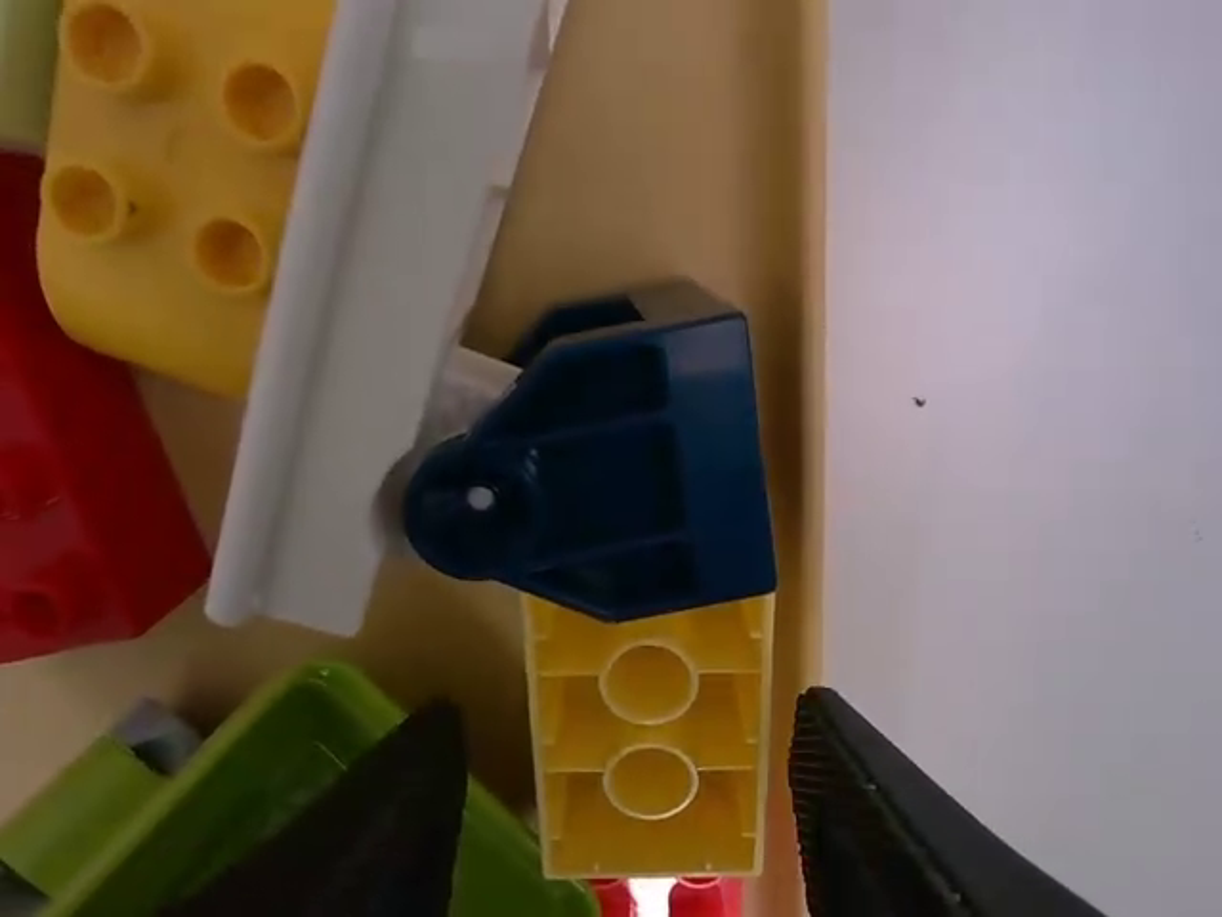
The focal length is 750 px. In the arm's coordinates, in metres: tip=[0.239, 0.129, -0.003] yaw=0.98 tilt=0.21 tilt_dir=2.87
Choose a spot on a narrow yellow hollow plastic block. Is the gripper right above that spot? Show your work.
Narrow yellow hollow plastic block: at (652, 736)
Going straight down, the gripper lands at: (633, 713)
Gap right in the picture ≈ 0.002 m
Gap up in the picture ≈ -0.005 m
Picture right, in the arm's axes = (cos(yaw), sin(yaw)) = (cos(0.98), sin(0.98)) = (0.557, 0.830)
Picture up, in the arm's axes = (-sin(yaw), cos(yaw)) = (-0.830, 0.557)
Move = gap right × picture right + gap up × picture up = 0.002 × (0.557, 0.830) + (-0.005) × (-0.830, 0.557) = (0.005, -0.001) m
Goal = tip + move = (0.239, 0.129) + (0.005, -0.001) = (0.244, 0.128) m
Distance to move = √(0.005² + (-0.001)²) = 0.005 m
Lined up (within 0.02 m)? 0.005 < 0.02, so yes
